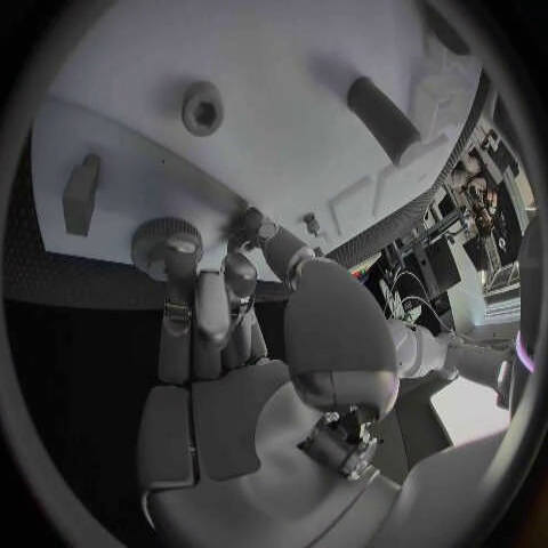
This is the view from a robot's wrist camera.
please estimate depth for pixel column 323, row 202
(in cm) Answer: 14.6 centimeters.
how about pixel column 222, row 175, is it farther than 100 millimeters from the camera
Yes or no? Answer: No.
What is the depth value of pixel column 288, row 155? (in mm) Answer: 79 millimeters.
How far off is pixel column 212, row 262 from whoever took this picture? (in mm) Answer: 169 millimeters.
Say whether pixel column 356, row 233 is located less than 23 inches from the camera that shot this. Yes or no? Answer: Yes.
